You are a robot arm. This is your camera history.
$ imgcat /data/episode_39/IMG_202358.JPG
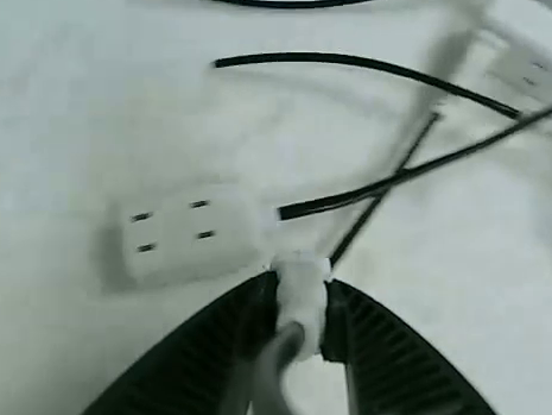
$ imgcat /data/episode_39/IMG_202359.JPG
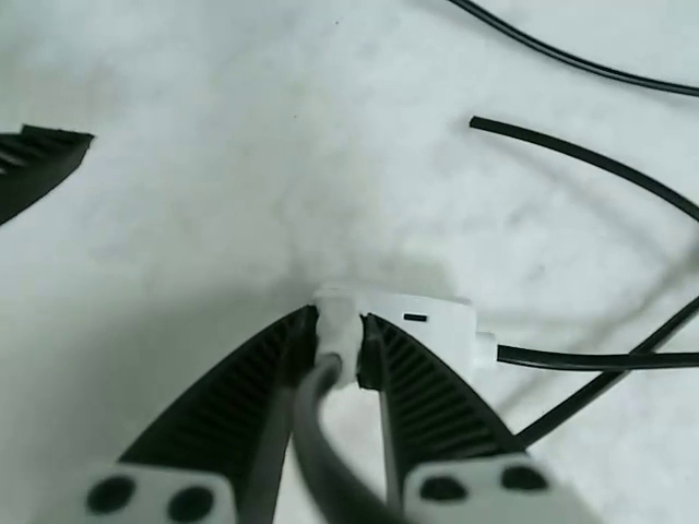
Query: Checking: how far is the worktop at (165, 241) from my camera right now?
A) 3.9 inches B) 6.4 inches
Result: B
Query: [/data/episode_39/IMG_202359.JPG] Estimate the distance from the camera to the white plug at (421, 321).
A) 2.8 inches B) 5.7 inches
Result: B
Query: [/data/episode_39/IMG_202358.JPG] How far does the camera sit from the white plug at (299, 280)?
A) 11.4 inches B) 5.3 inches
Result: B
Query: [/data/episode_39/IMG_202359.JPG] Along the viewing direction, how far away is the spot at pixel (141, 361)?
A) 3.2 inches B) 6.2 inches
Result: B
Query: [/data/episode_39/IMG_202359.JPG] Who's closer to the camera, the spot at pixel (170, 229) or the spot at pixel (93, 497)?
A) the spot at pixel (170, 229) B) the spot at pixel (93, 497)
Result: B
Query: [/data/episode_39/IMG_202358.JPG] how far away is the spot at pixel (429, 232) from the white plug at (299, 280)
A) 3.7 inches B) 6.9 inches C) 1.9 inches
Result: A
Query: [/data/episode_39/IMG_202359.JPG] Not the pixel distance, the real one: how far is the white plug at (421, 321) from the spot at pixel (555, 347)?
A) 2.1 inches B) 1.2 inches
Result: A
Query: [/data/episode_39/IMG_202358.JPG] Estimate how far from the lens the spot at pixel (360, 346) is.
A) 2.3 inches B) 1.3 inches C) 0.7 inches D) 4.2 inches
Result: D
